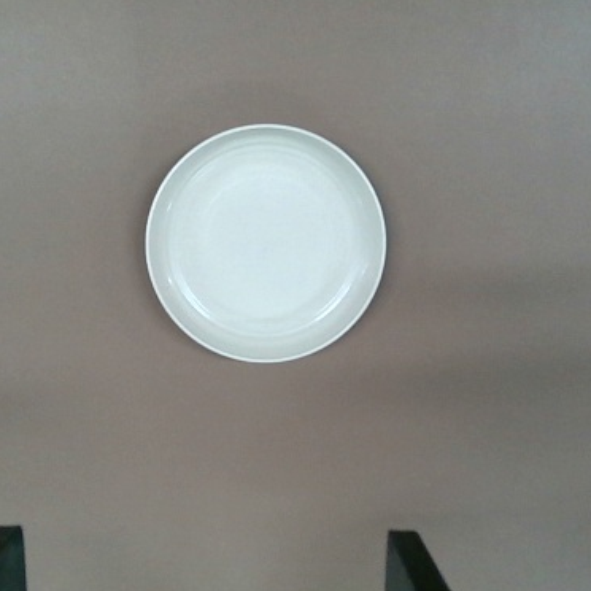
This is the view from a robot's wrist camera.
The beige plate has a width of 200 millimetres.
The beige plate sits 526 millimetres from the camera.
